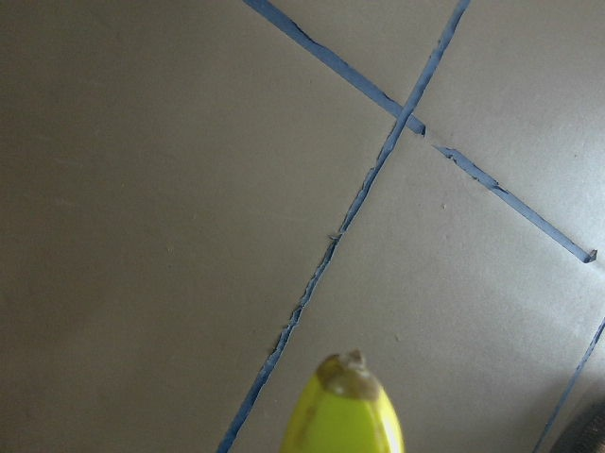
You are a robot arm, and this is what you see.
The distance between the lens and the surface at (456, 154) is 376 mm.
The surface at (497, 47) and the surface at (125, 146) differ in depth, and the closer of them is the surface at (125, 146).
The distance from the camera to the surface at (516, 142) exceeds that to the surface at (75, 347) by 115 mm.
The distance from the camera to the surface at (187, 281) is 307 mm.
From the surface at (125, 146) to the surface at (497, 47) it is 306 mm.
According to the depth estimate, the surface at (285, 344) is 352 mm from the camera.
